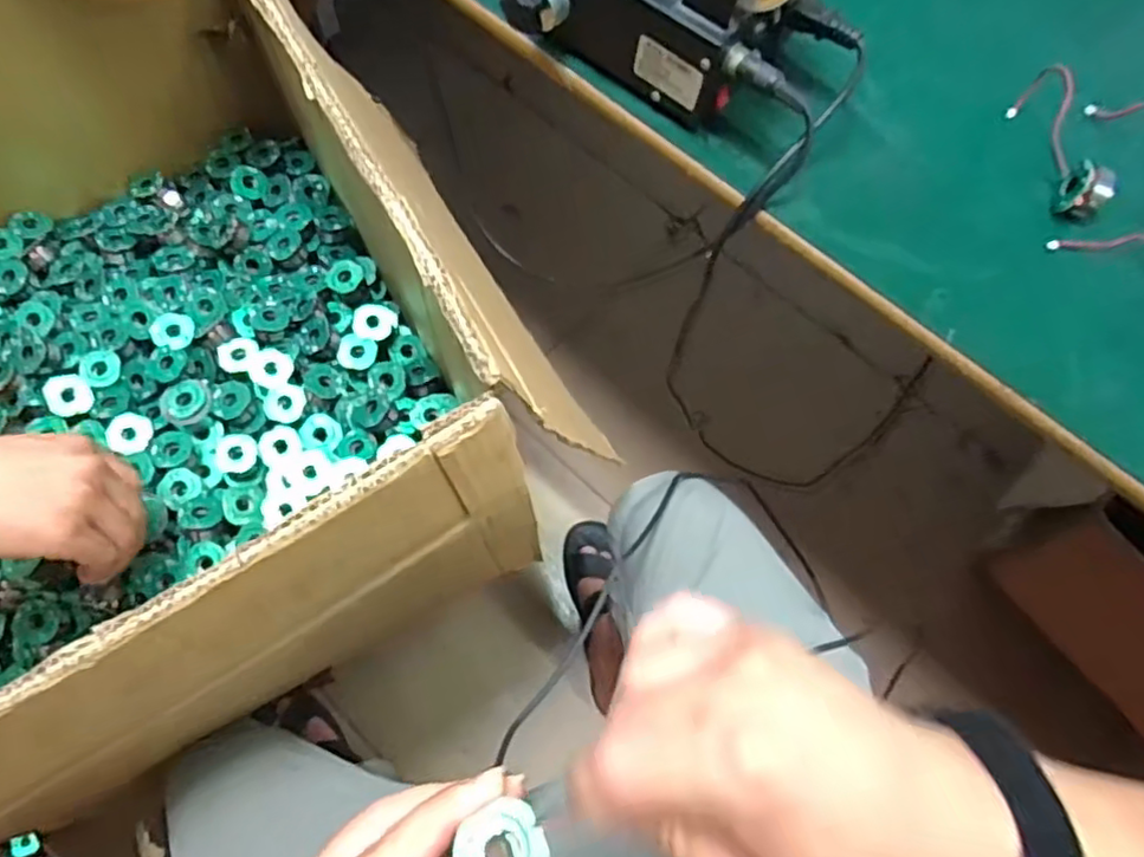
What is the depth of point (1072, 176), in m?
0.454
